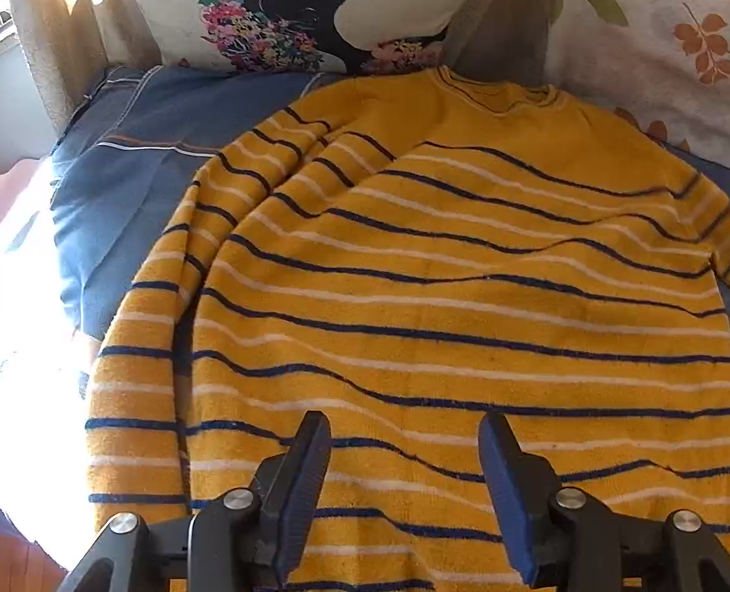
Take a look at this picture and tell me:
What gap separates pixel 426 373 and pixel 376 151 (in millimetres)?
173

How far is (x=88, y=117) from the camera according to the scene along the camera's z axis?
1.299 feet

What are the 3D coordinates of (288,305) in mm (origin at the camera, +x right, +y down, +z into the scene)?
(-46, 5, 239)

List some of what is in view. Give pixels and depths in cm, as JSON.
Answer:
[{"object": "yellow sweater", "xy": [448, 295], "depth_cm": 23.1}, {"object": "blue bedspread", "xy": [140, 170], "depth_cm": 32.7}]

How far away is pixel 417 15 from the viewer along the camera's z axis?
306mm

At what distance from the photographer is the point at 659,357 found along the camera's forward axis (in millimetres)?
213

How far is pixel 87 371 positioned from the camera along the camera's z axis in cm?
23.4

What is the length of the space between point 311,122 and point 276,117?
3.2cm

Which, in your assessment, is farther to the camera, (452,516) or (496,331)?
(496,331)

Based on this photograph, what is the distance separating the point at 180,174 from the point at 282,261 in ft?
0.524

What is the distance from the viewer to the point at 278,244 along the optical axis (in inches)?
9.93

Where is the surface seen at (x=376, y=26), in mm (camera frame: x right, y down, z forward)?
(4, -254, 318)

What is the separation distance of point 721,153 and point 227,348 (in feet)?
1.796

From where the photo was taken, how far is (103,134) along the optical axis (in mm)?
363

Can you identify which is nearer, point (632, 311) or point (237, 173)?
point (632, 311)

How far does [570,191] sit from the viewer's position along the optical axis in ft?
0.926

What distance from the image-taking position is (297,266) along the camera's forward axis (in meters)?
0.251

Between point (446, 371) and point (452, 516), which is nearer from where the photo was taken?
point (452, 516)
